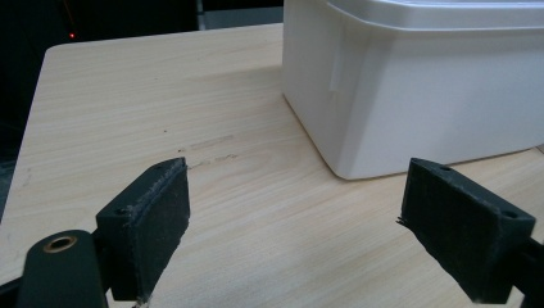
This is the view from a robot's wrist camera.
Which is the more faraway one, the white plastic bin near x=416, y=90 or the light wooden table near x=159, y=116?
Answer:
The light wooden table
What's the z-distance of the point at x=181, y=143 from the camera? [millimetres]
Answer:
257 mm
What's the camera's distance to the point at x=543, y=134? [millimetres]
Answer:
251 mm
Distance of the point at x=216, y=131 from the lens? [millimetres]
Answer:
272 mm
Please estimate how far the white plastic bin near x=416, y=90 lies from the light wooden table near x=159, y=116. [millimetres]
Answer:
236 mm
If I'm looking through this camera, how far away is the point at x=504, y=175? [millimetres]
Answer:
243 mm
